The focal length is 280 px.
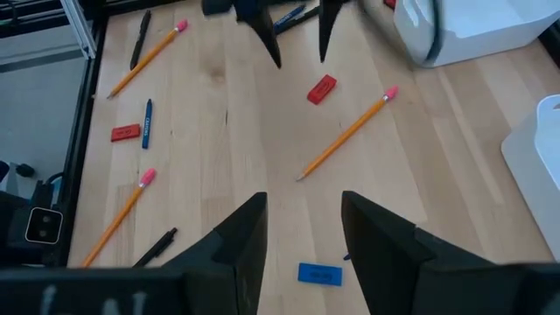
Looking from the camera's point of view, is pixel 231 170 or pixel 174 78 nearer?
pixel 231 170

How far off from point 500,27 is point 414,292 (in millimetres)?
453

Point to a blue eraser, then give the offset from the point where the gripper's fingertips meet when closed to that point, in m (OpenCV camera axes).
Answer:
(319,273), offset (0.035, 0.117, 0.219)

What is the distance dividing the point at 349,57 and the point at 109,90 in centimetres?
41.2

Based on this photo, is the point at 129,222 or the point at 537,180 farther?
the point at 129,222

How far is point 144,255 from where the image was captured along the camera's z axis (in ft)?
1.19

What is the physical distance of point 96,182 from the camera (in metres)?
0.42

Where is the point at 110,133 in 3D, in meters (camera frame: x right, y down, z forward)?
(-0.273, -0.037, 0.454)

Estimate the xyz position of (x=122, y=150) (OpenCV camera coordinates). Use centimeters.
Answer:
(-24.6, -0.9, 43.8)

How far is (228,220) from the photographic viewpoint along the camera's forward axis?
3.14 inches

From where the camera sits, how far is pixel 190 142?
16.86 inches

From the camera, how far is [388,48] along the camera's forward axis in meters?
0.45

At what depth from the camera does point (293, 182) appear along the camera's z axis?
382 millimetres

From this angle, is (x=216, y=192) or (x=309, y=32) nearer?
(x=216, y=192)

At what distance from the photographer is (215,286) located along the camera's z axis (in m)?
0.05

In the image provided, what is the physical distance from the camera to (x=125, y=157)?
433mm

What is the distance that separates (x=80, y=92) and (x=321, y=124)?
16.66 inches

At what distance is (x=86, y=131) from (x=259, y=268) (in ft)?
1.62
